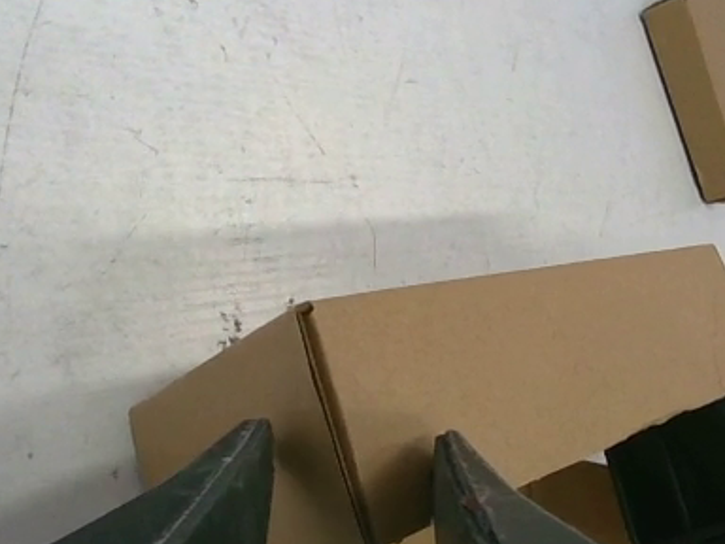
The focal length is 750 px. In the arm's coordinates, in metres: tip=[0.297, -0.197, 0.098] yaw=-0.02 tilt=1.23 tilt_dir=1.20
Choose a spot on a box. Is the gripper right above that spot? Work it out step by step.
Box: pixel (693, 29)
Spot straight below the gripper: (348, 443)
Error right in the image ≈ 0.308 m
Error up in the image ≈ 0.271 m
Image right, in the arm's axes = (cos(yaw), sin(yaw)) = (cos(-0.02), sin(-0.02)) = (1.000, -0.020)
Image up, in the arm's axes = (-sin(yaw), cos(yaw)) = (0.020, 1.000)
Move = error right × image right + error up × image up = 0.308 × (1.000, -0.020) + 0.271 × (0.020, 1.000) = (0.313, 0.265) m
Target = tip + move = (0.297, -0.197) + (0.313, 0.265) = (0.610, 0.068) m
Distance to move = √(0.313² + 0.265²) = 0.410 m
Lined up (within 0.02 m)? 0.410 ≥ 0.02, so no
